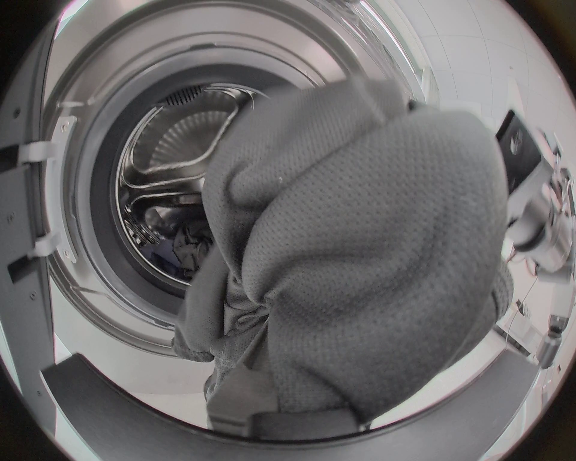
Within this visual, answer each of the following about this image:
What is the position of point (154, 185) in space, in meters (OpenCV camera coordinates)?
(-0.320, -0.107, 0.298)

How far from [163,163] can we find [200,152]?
94 millimetres

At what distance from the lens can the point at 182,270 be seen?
0.258m

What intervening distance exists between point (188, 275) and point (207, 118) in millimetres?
353

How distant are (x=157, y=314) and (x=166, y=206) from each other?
0.299 meters

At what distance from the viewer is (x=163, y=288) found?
0.173m

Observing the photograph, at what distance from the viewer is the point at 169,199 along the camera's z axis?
1.077 ft

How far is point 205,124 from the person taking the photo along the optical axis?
0.981 ft

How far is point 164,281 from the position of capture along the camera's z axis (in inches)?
7.12

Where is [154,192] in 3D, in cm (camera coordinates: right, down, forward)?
(-32.5, -9.1, 30.5)

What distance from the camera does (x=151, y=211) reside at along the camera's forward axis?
32.3 centimetres

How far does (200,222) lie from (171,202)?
122 mm

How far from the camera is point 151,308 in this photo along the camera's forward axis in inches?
5.12

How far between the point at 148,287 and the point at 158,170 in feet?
0.941

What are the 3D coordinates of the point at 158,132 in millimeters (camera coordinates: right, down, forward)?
(-294, -222, 254)

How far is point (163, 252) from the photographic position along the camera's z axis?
0.250m

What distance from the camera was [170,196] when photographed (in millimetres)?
325
